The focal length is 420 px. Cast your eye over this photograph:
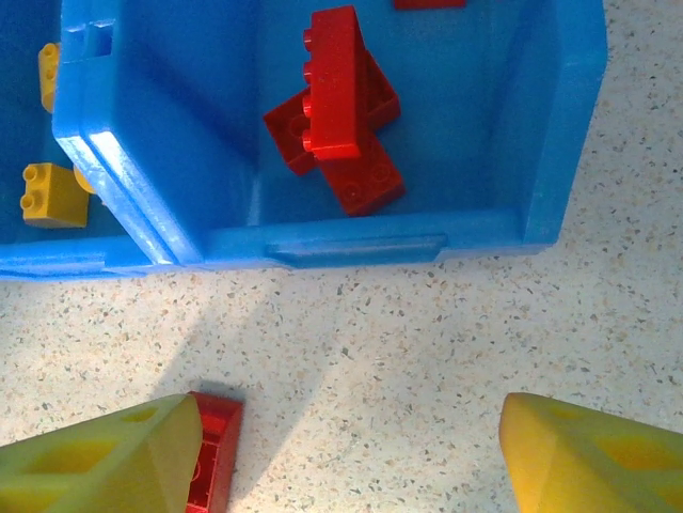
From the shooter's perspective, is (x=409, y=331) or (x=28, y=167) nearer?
(x=409, y=331)

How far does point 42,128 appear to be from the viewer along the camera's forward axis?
26.8cm

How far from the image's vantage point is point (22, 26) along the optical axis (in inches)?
10.34

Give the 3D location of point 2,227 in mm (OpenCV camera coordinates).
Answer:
(-198, -20, 240)

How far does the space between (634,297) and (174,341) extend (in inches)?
9.35

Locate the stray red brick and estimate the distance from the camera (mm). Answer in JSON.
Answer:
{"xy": [213, 454], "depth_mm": 201}

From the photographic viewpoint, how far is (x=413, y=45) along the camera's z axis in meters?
0.227

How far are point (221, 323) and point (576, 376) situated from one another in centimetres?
18.2

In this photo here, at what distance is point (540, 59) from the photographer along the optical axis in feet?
0.426

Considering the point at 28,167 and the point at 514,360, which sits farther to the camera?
the point at 28,167

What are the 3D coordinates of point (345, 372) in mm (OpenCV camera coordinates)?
(1, 57, 215)

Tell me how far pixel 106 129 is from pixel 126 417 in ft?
0.303

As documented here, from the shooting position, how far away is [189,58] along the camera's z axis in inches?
6.62

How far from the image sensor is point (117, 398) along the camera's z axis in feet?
0.791

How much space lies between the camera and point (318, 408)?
0.216 metres

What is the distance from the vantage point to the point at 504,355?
0.656ft

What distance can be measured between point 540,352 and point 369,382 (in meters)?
0.083
